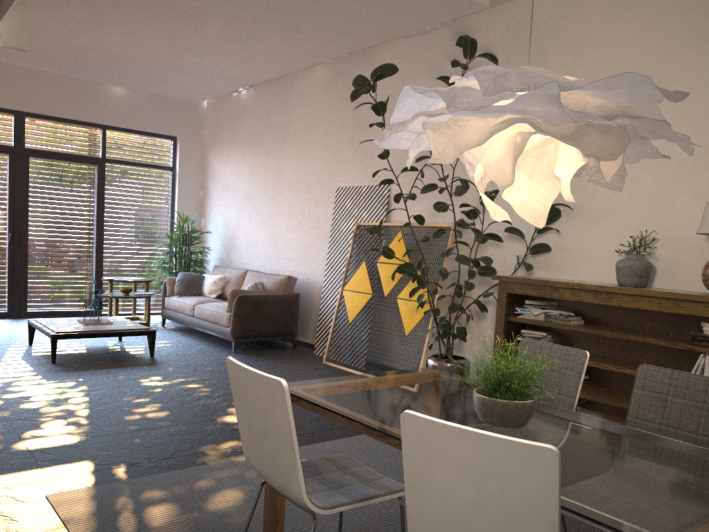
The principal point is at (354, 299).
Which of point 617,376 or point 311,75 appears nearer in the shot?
point 617,376

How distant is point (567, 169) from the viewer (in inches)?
83.8

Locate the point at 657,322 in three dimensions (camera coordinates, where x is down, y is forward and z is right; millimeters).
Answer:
(162, 4383, 2165)

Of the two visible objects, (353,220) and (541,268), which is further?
(353,220)

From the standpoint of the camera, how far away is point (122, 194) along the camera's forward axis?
31.5 feet

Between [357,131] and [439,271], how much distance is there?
2.62 metres

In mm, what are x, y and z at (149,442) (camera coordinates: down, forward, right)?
(919, 3955, -1320)

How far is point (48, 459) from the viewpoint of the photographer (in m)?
3.56

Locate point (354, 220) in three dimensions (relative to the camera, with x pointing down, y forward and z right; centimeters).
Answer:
(-91, 703, 0)

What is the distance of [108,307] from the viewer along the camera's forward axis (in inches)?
357

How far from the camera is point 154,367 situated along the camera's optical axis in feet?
20.2

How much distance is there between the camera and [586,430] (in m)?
2.27

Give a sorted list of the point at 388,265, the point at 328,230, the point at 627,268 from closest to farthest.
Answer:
the point at 627,268 < the point at 388,265 < the point at 328,230

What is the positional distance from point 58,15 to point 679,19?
556 cm

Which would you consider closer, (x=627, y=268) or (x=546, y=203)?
(x=546, y=203)

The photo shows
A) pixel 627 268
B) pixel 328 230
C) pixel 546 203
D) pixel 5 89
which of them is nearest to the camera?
pixel 546 203

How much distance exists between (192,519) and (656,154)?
256cm

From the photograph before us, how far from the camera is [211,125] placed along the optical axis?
997 cm

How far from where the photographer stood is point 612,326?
464cm

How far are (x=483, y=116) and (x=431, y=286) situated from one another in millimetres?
4246

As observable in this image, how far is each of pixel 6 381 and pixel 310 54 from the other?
178 inches

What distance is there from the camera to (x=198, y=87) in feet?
28.5

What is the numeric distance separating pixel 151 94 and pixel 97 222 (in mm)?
2160
